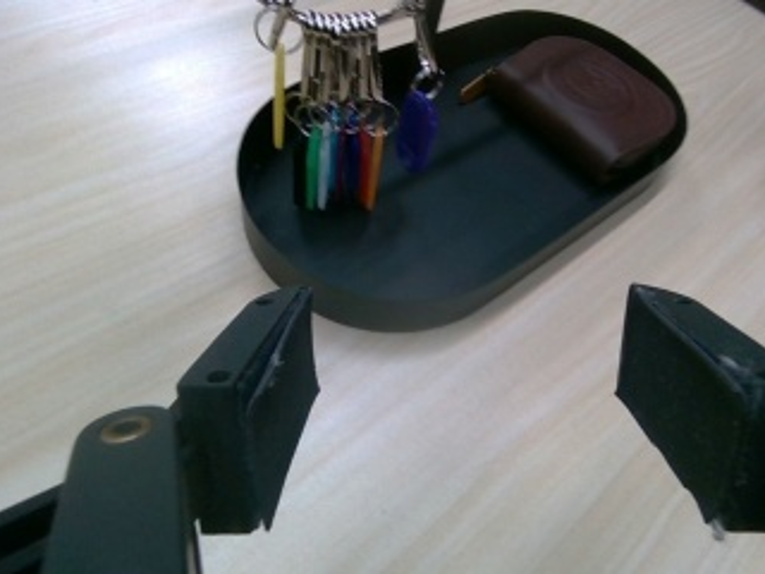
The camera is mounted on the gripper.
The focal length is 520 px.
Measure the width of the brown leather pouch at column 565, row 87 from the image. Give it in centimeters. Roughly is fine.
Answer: 10 cm
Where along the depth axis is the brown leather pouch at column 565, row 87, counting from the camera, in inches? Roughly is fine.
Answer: 13 in
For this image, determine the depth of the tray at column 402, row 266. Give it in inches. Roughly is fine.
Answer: 10 in
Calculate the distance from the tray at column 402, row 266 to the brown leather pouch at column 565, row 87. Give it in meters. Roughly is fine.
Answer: 0.16 m
